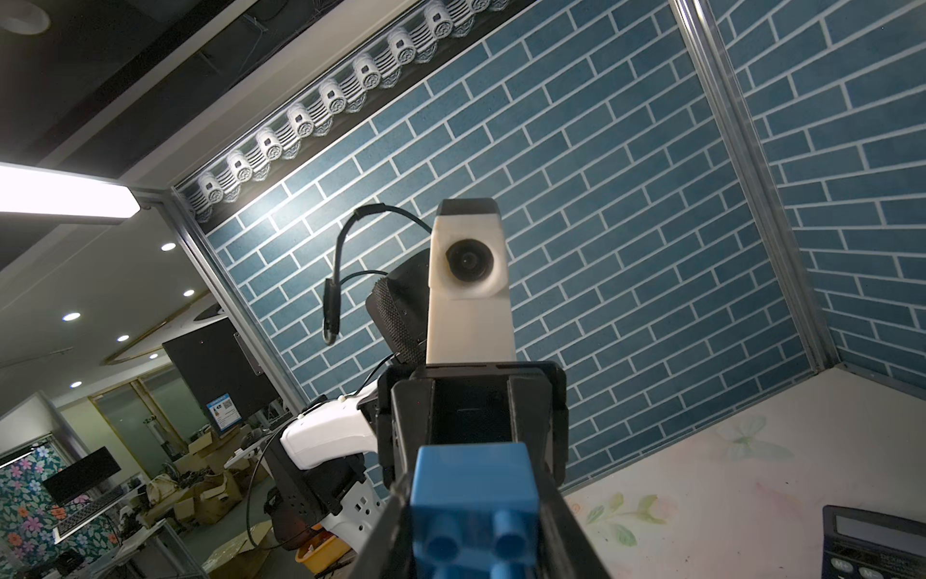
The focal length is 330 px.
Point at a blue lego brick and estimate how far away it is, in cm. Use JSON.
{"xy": [474, 503], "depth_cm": 7.6}
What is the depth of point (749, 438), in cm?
59.7
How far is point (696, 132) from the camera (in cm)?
62.9
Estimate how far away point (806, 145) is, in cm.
52.2
